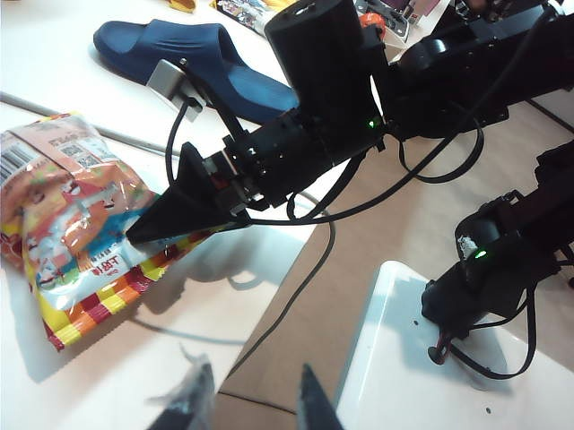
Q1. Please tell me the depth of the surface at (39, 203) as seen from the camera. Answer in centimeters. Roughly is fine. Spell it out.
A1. twenty-six centimetres

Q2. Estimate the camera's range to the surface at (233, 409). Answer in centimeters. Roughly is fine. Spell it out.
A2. one hundred four centimetres

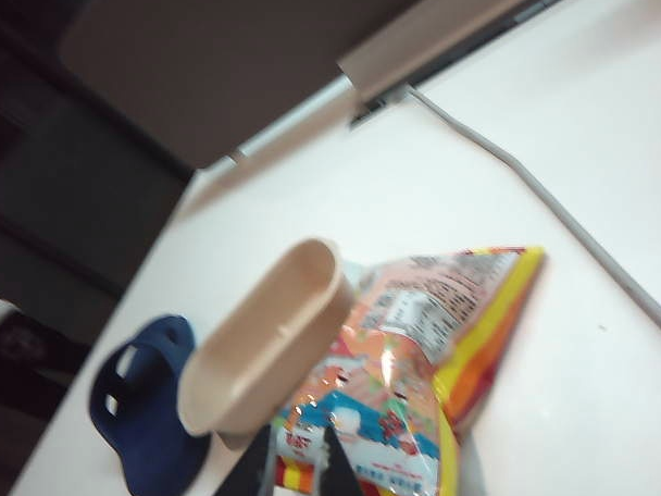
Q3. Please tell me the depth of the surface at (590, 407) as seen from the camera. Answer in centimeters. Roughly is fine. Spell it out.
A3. twenty-four centimetres

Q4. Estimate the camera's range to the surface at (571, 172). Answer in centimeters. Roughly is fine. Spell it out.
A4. thirty-four centimetres

